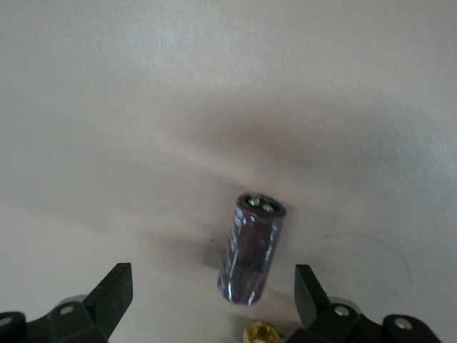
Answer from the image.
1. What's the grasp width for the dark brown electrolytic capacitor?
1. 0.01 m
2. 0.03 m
2
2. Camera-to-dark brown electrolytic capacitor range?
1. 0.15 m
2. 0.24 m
1
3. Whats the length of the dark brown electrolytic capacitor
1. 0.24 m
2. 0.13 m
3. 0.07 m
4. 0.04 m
3
